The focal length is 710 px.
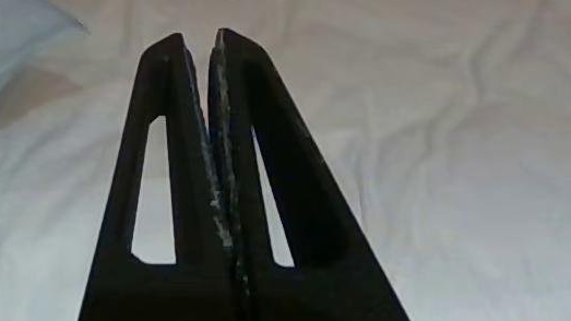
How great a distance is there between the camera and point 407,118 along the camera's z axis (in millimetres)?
634

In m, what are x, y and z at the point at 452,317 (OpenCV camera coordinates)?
(0.110, 0.105, 0.524)

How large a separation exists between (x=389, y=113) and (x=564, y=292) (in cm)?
19.1

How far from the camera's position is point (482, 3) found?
800mm

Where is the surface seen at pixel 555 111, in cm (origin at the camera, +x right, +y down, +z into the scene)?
(22.9, -4.5, 66.3)

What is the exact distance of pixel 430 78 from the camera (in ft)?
2.243

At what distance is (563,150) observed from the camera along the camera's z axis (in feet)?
2.056

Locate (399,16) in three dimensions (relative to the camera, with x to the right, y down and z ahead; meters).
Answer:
(0.117, -0.152, 0.766)

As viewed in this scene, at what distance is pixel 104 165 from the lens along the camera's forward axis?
0.535 m

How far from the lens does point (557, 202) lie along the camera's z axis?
1.920 feet

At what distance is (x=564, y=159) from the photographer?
61.8cm

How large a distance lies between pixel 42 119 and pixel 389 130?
29.3 cm

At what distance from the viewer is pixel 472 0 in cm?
80.8

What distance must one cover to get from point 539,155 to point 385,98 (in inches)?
5.08

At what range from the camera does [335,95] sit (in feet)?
2.120
